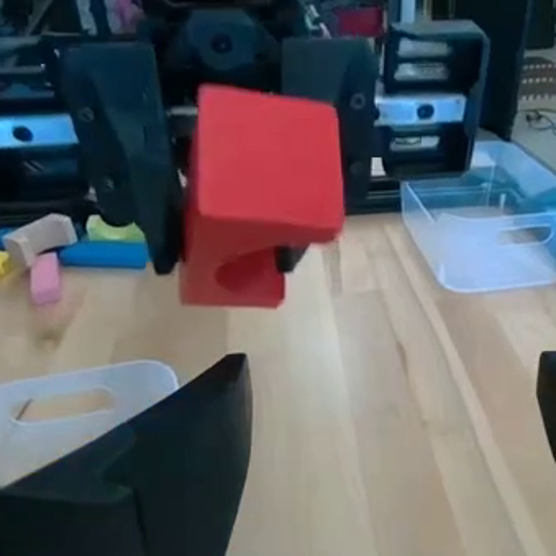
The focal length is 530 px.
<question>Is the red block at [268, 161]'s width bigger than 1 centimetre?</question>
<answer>Yes.</answer>
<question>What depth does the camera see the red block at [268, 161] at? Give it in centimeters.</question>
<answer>Depth: 11 centimetres.</answer>
